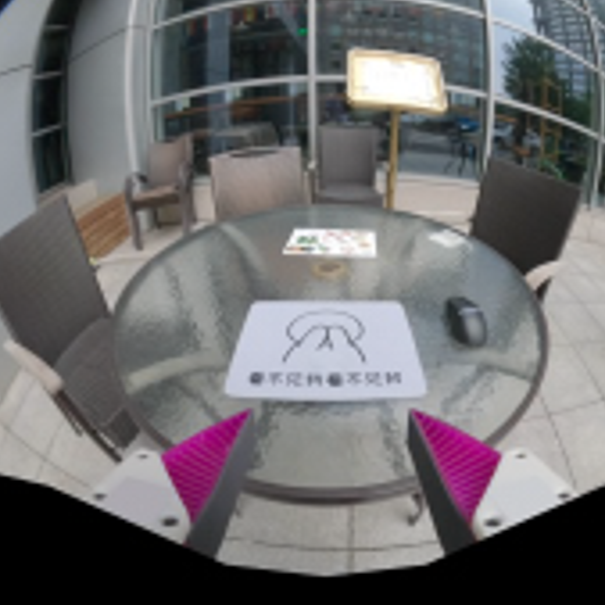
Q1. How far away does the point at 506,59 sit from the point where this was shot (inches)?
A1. About 74.9 inches.

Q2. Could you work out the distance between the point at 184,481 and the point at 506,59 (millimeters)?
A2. I get 3798 millimeters.

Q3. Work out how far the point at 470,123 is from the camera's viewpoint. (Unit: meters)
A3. It's about 2.524 meters away.

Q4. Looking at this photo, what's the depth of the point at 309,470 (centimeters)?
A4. Looks like 30.3 centimeters.

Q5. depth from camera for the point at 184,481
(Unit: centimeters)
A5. I'd say 9.0 centimeters.

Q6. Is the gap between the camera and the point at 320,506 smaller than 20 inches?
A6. Yes

